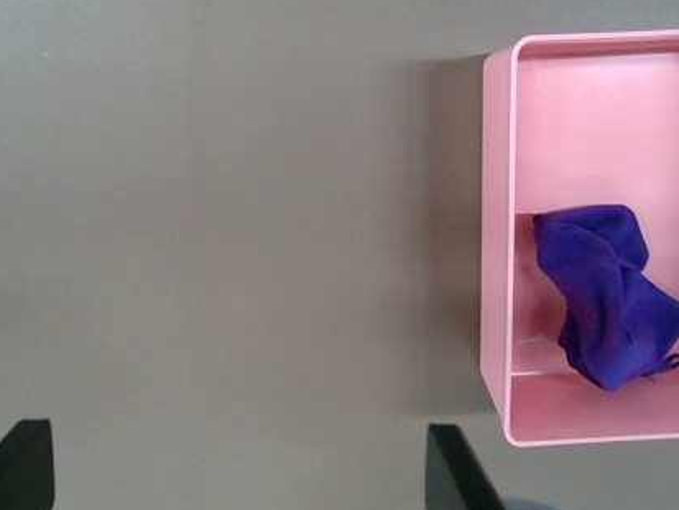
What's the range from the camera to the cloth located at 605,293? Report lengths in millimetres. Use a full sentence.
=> The cloth located at 605,293 is at a depth of 565 mm.
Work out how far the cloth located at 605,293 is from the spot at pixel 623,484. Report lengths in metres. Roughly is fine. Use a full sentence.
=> Measured in 3D, the distance from the cloth located at 605,293 to the spot at pixel 623,484 is 0.23 m.
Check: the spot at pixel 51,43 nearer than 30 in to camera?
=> yes
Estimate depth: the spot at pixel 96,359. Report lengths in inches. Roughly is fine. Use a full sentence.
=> Relative to the camera, the spot at pixel 96,359 sits at a depth of 23 in.
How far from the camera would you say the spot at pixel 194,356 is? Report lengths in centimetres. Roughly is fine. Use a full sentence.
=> The camera is separated from the spot at pixel 194,356 by 60 cm.
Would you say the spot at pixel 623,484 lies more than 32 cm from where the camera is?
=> yes
